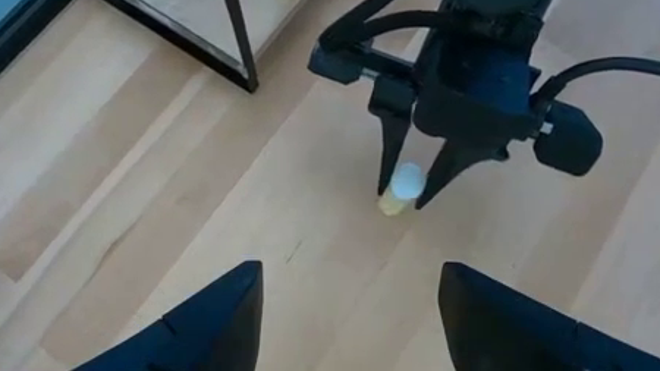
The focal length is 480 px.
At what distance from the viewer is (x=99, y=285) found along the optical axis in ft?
1.217

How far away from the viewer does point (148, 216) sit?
0.390 m

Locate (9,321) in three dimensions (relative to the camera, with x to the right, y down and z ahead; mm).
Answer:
(-256, 109, 359)

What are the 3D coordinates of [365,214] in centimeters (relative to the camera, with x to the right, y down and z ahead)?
(3.0, 2.5, 40.0)

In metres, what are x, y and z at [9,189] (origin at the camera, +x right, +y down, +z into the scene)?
(-0.274, 0.004, 0.391)

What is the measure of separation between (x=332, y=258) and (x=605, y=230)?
0.231m

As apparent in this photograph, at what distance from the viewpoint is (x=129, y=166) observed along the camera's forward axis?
0.402m

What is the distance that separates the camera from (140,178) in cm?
40.0

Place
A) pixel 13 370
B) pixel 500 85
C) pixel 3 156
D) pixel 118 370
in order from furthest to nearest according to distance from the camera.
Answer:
pixel 3 156 → pixel 13 370 → pixel 500 85 → pixel 118 370

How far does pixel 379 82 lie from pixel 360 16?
4.4cm

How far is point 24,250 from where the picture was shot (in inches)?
14.82

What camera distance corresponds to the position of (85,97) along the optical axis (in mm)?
420

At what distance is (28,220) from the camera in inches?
15.11

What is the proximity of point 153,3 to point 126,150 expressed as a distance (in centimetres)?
12.6

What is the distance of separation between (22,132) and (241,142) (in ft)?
0.637

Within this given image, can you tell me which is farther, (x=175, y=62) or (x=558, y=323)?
(x=175, y=62)

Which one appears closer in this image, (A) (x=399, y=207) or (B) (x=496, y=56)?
(B) (x=496, y=56)

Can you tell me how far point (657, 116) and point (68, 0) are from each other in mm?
556

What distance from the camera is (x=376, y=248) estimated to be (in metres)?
0.392

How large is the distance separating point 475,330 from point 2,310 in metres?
0.405

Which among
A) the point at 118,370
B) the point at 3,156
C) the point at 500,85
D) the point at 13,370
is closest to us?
the point at 118,370

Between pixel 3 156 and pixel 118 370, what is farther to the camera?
pixel 3 156

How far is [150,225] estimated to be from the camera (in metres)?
0.388
